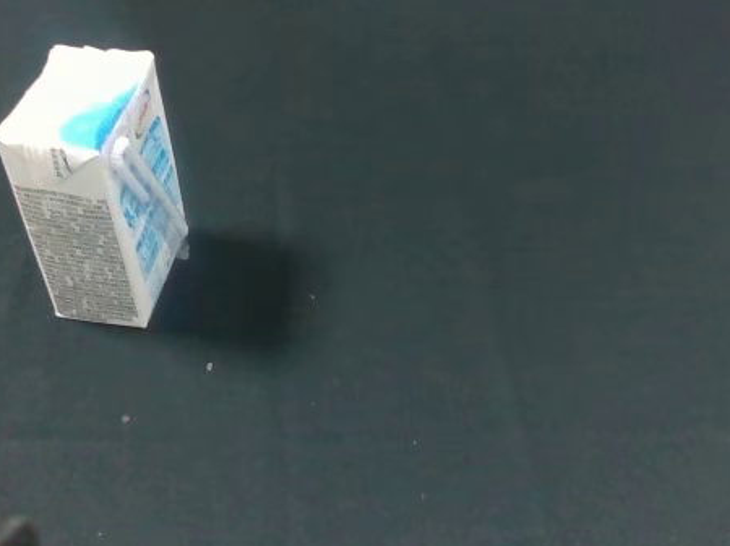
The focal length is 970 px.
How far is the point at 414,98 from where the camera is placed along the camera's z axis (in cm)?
55.4

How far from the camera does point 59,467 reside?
393mm

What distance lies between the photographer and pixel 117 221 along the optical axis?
1.288 feet

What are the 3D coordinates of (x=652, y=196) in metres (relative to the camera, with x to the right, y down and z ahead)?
(0.148, -0.039, 0.504)

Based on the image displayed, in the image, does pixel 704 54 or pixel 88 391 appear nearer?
pixel 88 391

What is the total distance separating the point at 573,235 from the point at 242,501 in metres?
0.212

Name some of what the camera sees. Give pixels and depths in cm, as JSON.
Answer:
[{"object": "upright carton", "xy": [91, 208], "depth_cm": 38.7}]

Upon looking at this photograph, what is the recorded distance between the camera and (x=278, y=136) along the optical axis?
530 mm

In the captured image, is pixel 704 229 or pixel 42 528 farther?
pixel 704 229

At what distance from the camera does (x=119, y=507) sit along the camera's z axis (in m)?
0.381

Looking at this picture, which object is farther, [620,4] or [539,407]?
[620,4]

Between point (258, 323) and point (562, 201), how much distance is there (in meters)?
0.170

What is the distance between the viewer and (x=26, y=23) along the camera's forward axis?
59.0 centimetres

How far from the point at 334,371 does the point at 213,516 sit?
0.083 metres

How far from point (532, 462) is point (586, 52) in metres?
0.288

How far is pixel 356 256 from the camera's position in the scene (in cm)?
47.2

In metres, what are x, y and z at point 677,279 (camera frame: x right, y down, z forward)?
(0.149, 0.003, 0.465)

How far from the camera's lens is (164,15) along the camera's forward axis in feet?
1.966
